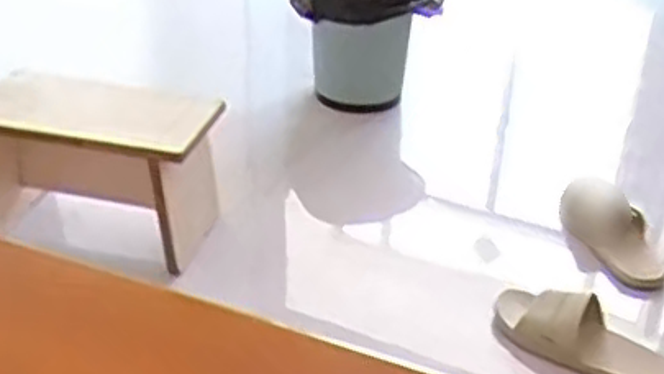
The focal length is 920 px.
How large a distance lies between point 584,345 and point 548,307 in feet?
0.221

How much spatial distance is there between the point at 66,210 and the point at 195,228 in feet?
1.029

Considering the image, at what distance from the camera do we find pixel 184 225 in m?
1.318

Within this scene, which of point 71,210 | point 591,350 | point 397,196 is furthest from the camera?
point 397,196

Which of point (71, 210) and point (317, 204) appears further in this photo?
point (317, 204)

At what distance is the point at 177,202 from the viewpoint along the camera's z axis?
129.6 cm

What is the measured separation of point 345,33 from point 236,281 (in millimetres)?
516

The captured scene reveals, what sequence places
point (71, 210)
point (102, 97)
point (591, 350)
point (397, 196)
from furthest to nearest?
point (397, 196) > point (71, 210) > point (102, 97) > point (591, 350)

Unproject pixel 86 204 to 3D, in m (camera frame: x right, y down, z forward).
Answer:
(-0.393, 0.027, 1.478)

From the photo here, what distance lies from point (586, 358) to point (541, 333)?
65mm

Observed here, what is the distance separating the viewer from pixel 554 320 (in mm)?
1239

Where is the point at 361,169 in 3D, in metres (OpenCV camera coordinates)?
(0.061, -0.035, 1.892)

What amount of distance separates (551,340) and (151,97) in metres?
0.653

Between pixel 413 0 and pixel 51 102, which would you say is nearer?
pixel 51 102

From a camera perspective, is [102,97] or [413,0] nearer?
[102,97]

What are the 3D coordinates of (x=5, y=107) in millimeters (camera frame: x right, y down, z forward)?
(-485, -118, 1375)

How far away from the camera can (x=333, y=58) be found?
5.652ft

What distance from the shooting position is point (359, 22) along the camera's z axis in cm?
162.9

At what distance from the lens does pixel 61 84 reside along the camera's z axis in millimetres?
1362

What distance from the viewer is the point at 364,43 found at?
1.670 metres

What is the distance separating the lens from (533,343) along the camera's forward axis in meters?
1.243

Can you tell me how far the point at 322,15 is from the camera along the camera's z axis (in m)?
1.657

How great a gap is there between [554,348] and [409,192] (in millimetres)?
743
